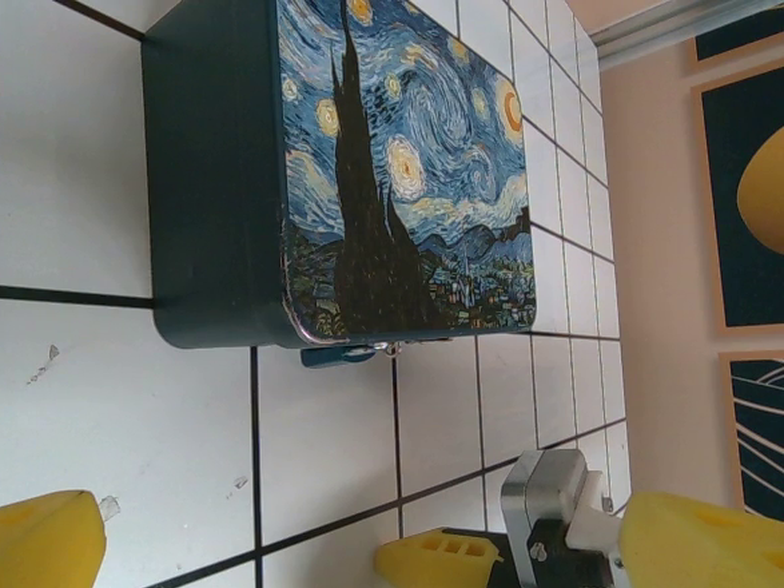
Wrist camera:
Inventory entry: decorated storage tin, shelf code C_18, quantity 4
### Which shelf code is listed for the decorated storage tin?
C_18

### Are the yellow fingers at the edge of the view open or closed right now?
The gripper is open, with its yellow fingers spread apart.

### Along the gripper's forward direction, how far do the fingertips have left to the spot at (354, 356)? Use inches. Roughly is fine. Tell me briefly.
5 inches ahead.

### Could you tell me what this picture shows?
A dark box decorated with a swirling starry night painting rests on a white surface with a black grid, with yellow gripper fingers nearby and framed art on the wall behind.

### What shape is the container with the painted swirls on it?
It is a rectangular box with rounded corners.

